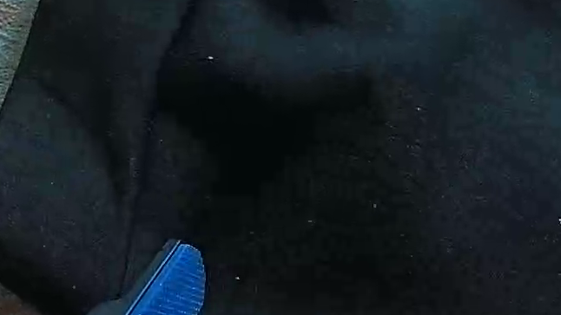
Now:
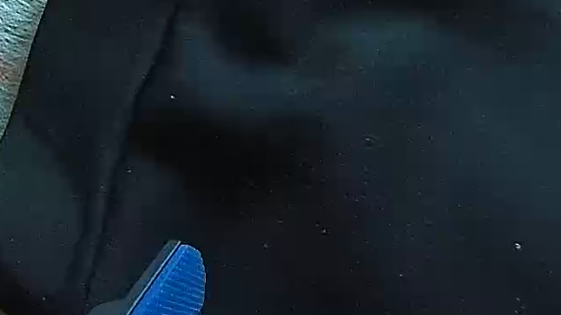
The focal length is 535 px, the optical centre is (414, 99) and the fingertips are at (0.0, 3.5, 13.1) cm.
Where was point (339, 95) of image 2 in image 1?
[375, 59]
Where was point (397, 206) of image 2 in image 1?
[438, 175]
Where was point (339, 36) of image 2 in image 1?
out of view
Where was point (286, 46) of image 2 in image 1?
[324, 3]
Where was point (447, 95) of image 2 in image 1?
[482, 65]
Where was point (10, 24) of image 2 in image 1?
out of view
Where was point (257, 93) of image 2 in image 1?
[294, 53]
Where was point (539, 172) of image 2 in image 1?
out of view
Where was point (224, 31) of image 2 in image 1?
out of view
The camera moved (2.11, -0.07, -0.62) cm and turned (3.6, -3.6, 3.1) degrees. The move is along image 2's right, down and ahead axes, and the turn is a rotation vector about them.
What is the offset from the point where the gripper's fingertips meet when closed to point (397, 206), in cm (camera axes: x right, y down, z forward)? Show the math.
In image 1: (438, 175)
Lens distortion: small
Corrected for the turn = (438, 175) rotated by (-3.6, 3.6, -3.1) degrees = (477, 208)
Disparity in x = 477 - 397 = 80 px
Pixels from centre = 477 - 414 = 63 px
Depth = (focal length * move right - pixels from centre * move ahead) / disparity = (535 * 2.11 - 63 * (-0.62)) / 80 = (1128.85 - (-39.06)) / 80 = 1167.91 / 80 = 14.6 cm
Right of the camera = (x - centre x) * depth / focal length = (397 - 414) * 14.6 / 535 = -0.5 cm
Down from the camera = (y - centre y) * depth / focal length = (206 - 99) * 14.6 / 535 = 2.9 cm
Offset = (right, down, depth) - fingertips = (-0.5, 2.9, 14.6) - (0.0, 3.5, 13.1) = (-0.5, -0.6, 1.5) cm
Is that point where the fingertips would close? no
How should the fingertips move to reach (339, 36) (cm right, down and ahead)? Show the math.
In image 1: out of view, so can't triangulate
Depth by eye: about 16.1 cm
Right of the camera = (x - centre x) * depth / focal length = (339 - 414) * 16.1 / 535 = -2.3 cm
Down from the camera = (y - centre y) * depth / focal length = (36 - 99) * 16.1 / 535 = -1.9 cm
Offset = (right, down, depth) - fingertips = (-2.3, -1.9, 16.1) - (0.0, 3.5, 13.1) = (-2.3, -5.4, 3.0) cm
Is that point where the fingertips would close? no
